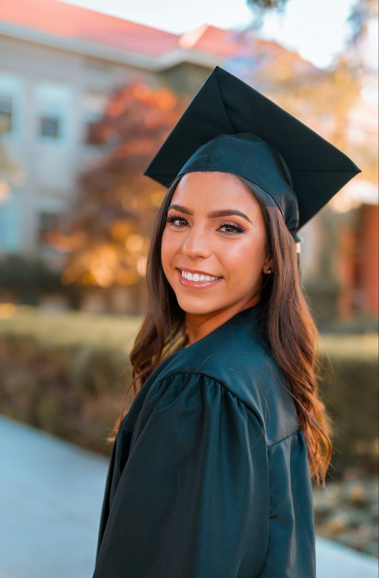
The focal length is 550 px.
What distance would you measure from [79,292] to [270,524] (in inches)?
501

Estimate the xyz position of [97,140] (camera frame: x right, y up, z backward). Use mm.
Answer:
(-2089, 3394, -12477)

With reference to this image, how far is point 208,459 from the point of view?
1105 mm

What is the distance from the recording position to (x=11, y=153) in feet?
43.8

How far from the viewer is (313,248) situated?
44.2ft

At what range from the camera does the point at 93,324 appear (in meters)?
6.47

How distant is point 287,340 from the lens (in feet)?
4.83

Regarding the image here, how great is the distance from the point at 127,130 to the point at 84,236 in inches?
103

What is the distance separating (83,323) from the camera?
261 inches

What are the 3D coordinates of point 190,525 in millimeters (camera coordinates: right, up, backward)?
(2, -477, -1102)

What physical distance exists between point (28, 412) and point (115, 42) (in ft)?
32.6

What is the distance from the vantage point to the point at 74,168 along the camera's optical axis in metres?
13.2

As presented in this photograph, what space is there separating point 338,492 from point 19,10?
11392mm

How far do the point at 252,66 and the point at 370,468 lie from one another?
3.66 metres

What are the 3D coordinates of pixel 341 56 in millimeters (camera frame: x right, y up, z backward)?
(1258, 1931, -4527)

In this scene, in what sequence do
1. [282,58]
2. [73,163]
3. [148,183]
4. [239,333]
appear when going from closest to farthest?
[239,333] < [282,58] < [148,183] < [73,163]

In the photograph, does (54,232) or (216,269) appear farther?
(54,232)

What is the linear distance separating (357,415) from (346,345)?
641 mm

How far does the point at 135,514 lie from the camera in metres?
1.18

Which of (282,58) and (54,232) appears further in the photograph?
(54,232)

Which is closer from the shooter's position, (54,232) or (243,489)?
(243,489)

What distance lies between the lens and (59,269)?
1359cm

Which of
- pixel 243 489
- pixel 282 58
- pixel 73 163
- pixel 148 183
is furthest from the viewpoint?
pixel 73 163
